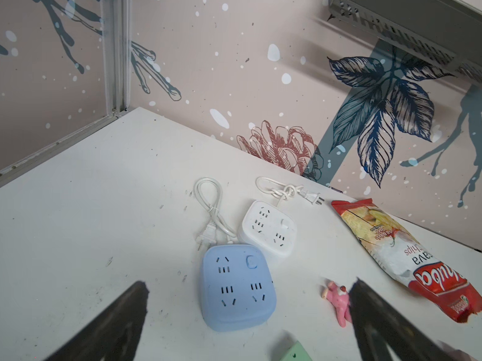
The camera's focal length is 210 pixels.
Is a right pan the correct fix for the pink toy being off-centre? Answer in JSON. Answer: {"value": "yes"}
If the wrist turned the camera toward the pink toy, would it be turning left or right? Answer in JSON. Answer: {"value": "right"}
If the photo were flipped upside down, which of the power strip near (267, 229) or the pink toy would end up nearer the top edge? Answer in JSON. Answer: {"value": "the pink toy"}
